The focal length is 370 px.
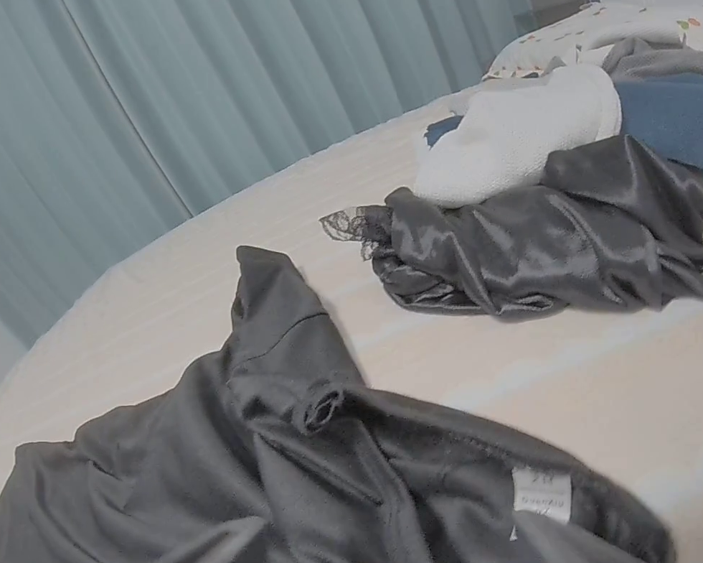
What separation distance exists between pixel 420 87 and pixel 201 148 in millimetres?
902

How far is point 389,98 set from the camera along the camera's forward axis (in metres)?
1.377

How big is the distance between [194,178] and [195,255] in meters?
0.994

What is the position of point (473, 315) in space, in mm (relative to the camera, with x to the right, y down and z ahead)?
(73, 19, 213)

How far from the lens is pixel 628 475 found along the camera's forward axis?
101 mm

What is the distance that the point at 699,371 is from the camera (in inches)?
4.55

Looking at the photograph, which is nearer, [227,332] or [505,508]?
[505,508]

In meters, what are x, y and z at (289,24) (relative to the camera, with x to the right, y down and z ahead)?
(-0.238, -0.950, 1.248)

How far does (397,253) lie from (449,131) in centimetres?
13.7

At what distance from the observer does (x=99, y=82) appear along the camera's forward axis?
131.5 cm

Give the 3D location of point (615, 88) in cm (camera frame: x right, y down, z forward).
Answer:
(19.3, -15.1, 22.6)

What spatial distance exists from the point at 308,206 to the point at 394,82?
101.3 cm

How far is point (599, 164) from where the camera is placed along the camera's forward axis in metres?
0.178

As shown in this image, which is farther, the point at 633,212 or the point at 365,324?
the point at 365,324

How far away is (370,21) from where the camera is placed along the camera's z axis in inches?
48.88

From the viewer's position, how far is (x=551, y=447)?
111 millimetres

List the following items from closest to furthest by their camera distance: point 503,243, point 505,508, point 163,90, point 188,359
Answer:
point 505,508 < point 503,243 < point 188,359 < point 163,90

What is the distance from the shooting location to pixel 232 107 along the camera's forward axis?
1.398 meters

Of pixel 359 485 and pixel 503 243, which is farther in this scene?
pixel 503 243

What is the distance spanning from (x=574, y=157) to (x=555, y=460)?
171 millimetres

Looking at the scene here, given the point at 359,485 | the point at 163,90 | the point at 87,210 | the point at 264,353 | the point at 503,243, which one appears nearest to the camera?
the point at 359,485

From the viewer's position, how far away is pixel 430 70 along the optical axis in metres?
1.320

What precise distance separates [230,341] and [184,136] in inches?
57.30
